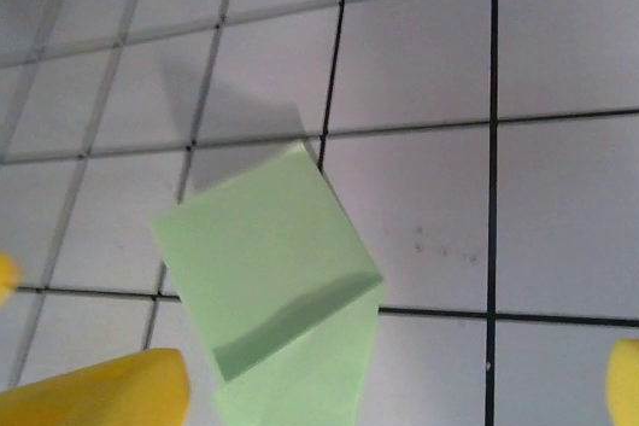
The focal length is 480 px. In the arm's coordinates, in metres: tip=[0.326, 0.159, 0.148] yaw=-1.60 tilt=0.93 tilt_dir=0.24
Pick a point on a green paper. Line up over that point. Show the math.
Green paper: pixel (277, 279)
Where the gripper would land: (497, 389)
Offset right in the image ≈ -0.113 m
Offset up in the image ≈ 0.060 m
Image right, in the arm's axes = (cos(yaw), sin(yaw)) = (cos(-1.60), sin(-1.60)) = (-0.029, -1.000)
Image up, in the arm's axes = (-sin(yaw), cos(yaw)) = (1.000, -0.029)
Move = offset right × image right + offset up × image up = -0.113 × (-0.029, -1.000) + 0.060 × (1.000, -0.029) = (0.063, 0.111) m
Target = tip + move = (0.326, 0.159) + (0.063, 0.111) = (0.389, 0.270) m
Length of the move = √(0.063² + 0.111²) = 0.128 m
Lined up before the move (within 0.02 m)? 0.128 ≥ 0.02, so no
